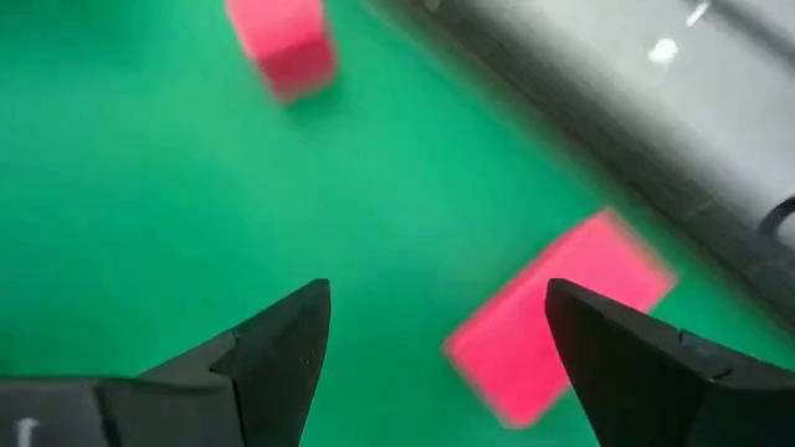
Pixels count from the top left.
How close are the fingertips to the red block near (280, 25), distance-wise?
4.2 inches
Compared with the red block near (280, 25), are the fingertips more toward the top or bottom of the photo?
bottom
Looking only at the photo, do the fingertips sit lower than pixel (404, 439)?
no
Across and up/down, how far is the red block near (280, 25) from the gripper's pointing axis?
2.1 inches to the left, 2.8 inches up
